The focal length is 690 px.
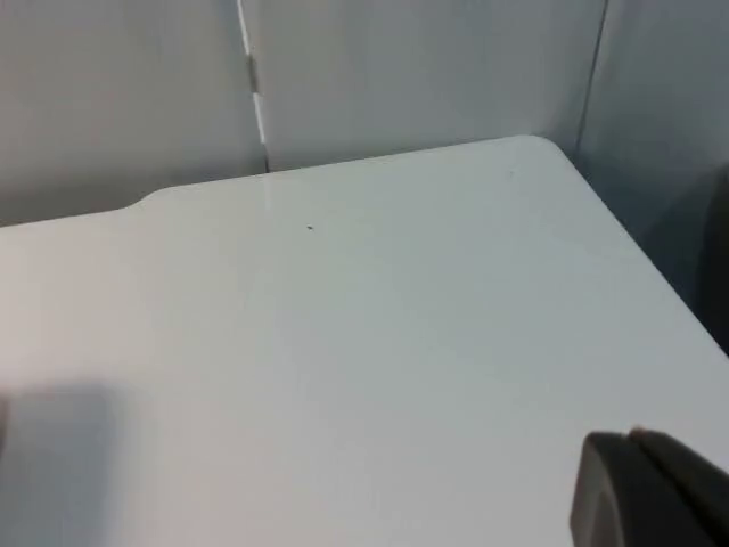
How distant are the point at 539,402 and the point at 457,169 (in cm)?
35.4

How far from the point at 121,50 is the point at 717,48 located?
64.7cm

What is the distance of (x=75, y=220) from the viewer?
78.1 cm

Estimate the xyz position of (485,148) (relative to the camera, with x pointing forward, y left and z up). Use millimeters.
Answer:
(872, -154, 181)

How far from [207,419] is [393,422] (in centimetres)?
15.5

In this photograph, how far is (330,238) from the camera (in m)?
0.751

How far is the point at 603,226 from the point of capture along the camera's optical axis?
0.756 meters

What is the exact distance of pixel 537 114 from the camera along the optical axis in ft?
2.874

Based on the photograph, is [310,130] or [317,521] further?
[310,130]

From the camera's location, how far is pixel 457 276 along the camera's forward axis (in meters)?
0.705

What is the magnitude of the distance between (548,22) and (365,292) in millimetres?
388

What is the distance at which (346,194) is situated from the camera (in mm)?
809

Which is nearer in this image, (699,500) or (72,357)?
(699,500)

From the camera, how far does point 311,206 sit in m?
0.794

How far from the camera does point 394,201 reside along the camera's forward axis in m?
0.798

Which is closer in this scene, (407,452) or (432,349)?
(407,452)

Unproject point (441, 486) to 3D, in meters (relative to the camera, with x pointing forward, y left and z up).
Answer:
(0.533, -0.060, -0.148)
